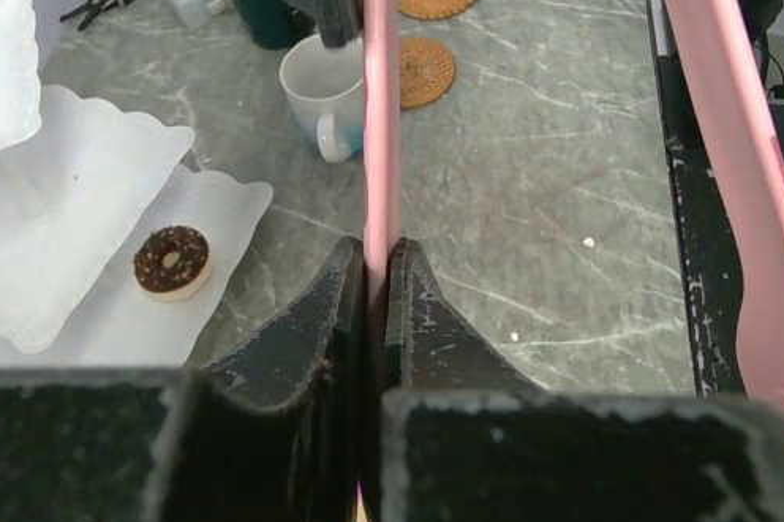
open gripper how much for the chocolate donut, in cm? A rough figure will do. Tell me briefly.
roughly 6cm
What's the depth to the white mug, in cm? A rough figure will do. Answer in a sentence.
I'd estimate 66cm.
What is the depth value of the chocolate donut, in cm? A rough figure will do. Tell me briefly.
Roughly 61cm from the viewpoint.
Between the chocolate donut at <174, 252> and the white mug at <318, 70>, what's the distance, in cm? A rough figure will do. Tell me briefly.
Somewhere around 22cm.
